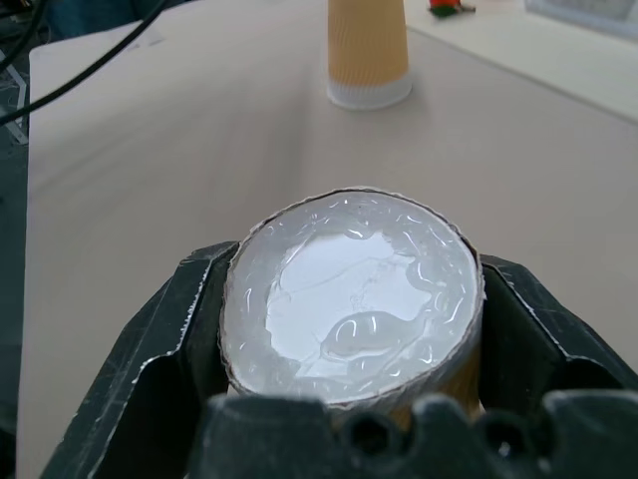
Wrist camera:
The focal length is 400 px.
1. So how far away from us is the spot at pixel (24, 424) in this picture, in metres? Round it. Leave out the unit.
0.17
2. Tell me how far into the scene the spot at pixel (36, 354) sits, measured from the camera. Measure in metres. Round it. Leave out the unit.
0.20
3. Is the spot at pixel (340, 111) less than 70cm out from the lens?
Yes.
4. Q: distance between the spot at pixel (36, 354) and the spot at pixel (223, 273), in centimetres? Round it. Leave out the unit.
18
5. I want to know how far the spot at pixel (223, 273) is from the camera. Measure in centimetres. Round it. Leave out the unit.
8
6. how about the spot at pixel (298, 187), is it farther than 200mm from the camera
Yes.
